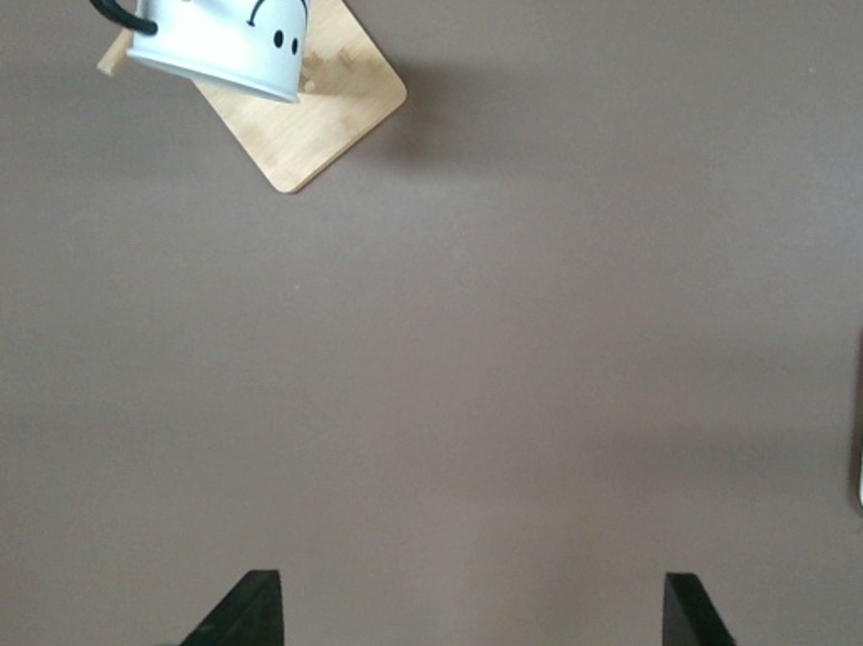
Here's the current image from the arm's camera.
<question>From the jaws, how far left or right is the cup at pixel (232, 37)?</question>
<answer>Left 13.6 cm.</answer>
<question>What planar nudge makes the fingers point straight at the black handle at pixel (139, 25)?</question>
<answer>Left 17.8 cm and up 21.7 cm.</answer>
<question>How far must I push the gripper forward so the fingertips line up with the cup at pixel (232, 37)?</question>
<answer>18.9 cm.</answer>
<question>How much does the wrist need to advance for the fingertips to be even with the black handle at pixel (139, 25)?</question>
<answer>17.7 cm.</answer>
